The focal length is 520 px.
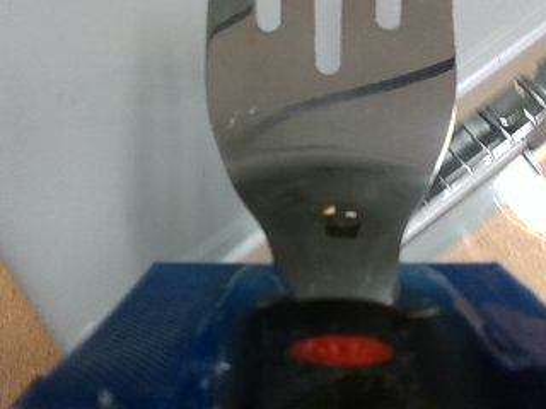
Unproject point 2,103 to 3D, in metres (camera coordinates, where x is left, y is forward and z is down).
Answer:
(0.114, 0.215, -0.041)

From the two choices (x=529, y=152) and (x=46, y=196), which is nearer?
(x=46, y=196)

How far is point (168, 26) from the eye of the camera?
226mm

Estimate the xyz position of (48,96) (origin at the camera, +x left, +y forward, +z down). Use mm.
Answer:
(96, 216, -44)

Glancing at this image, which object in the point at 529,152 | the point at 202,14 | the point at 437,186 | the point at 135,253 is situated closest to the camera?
the point at 135,253

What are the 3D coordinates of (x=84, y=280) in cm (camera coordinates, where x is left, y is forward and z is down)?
(7.3, 19.4, 2.8)

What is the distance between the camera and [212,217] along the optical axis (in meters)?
0.202

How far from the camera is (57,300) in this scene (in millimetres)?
192

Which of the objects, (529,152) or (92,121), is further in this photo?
(529,152)

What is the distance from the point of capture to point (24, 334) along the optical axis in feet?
1.401

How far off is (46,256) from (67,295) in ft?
0.056

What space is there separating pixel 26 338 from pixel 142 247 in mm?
290

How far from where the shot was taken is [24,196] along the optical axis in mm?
203

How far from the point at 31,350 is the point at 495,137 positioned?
38.7 centimetres

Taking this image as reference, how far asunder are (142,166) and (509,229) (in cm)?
35.4

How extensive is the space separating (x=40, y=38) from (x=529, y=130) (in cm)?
29.2

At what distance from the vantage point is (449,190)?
1.127 ft

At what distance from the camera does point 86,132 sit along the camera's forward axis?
21.1cm

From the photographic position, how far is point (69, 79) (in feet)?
0.716

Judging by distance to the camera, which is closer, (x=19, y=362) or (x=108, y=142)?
(x=108, y=142)

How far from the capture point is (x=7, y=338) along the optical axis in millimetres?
426

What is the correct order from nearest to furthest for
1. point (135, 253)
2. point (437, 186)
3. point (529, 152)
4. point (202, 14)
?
point (135, 253), point (202, 14), point (437, 186), point (529, 152)

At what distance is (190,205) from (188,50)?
0.069 metres
